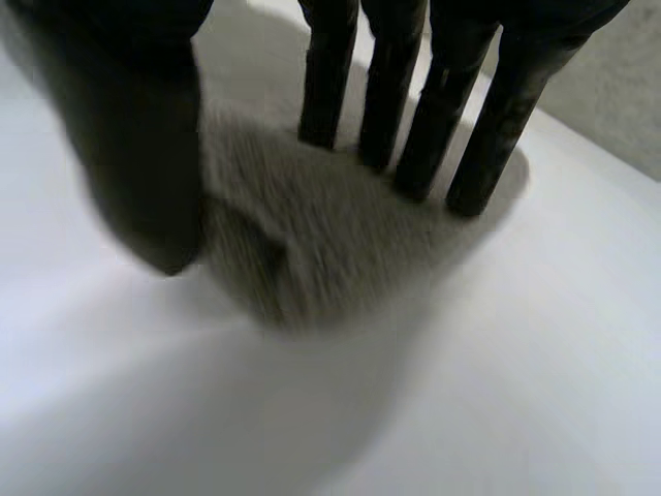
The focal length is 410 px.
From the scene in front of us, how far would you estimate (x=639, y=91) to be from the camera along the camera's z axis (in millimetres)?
520

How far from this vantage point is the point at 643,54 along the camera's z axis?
0.51m

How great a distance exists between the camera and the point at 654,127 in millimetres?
519

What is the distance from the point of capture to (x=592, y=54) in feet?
1.78

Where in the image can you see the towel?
(311,238)

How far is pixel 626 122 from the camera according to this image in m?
0.54

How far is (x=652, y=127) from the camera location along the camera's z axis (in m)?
0.52

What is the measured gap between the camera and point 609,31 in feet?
1.72

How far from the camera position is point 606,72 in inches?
21.18

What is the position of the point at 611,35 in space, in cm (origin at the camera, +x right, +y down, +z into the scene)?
(37.1, -27.2, 52.4)
